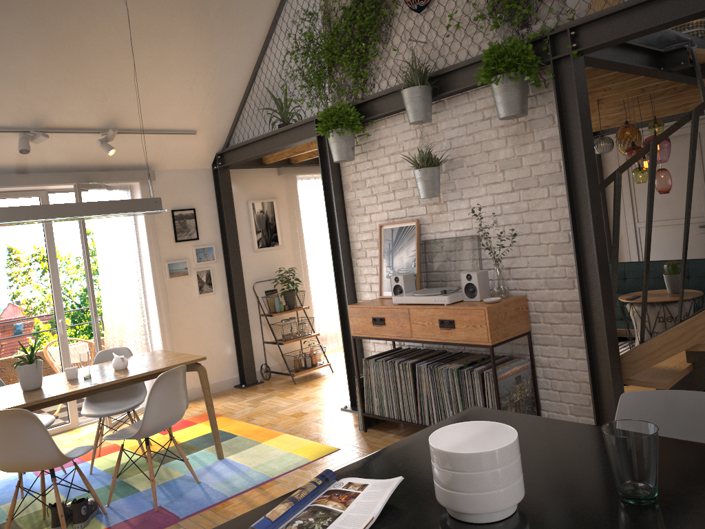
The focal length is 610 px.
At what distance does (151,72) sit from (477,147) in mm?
2970

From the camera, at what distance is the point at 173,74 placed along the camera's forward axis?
17.8 ft

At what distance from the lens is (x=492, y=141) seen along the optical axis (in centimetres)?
401

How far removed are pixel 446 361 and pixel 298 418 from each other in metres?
1.67

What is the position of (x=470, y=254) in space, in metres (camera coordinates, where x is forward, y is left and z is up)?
(4.21, -0.82, -0.11)

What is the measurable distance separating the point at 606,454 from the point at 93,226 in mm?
5158

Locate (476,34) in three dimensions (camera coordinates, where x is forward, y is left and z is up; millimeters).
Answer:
(4016, -818, 1341)

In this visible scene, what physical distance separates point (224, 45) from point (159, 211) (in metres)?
1.88

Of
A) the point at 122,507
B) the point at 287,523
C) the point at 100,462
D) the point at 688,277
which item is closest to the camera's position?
the point at 287,523

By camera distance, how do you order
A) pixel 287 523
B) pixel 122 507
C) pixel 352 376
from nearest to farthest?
pixel 287 523, pixel 122 507, pixel 352 376

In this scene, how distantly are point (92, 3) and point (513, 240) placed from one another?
11.6ft

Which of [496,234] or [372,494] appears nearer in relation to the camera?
[372,494]

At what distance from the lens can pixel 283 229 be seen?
7.16 m

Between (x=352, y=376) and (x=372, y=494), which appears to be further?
(x=352, y=376)

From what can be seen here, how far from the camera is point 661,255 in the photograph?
7.85m

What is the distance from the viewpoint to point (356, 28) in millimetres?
4747

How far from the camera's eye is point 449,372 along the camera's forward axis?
391cm

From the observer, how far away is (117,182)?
5868 mm

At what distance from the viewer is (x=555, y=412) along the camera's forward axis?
3.87 meters

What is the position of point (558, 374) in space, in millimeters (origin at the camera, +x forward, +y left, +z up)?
(3829, -1290, -852)

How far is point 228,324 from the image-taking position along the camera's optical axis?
21.7 feet

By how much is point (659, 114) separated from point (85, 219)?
6.37m

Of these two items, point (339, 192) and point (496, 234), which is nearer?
point (496, 234)
